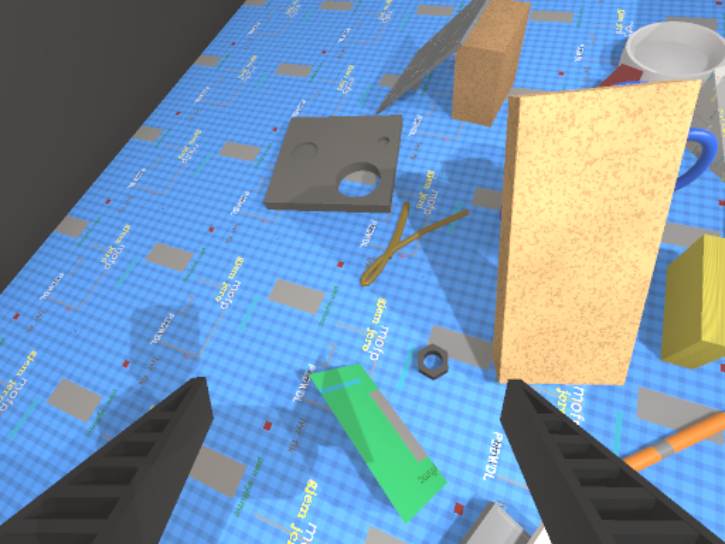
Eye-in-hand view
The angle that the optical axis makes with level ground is 61°.
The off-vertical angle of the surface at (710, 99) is 1°.
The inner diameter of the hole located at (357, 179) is 5.2 centimeters.
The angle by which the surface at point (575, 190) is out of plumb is 36°.
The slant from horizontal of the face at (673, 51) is 0°.
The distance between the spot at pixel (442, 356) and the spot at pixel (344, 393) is 9.0 centimeters.
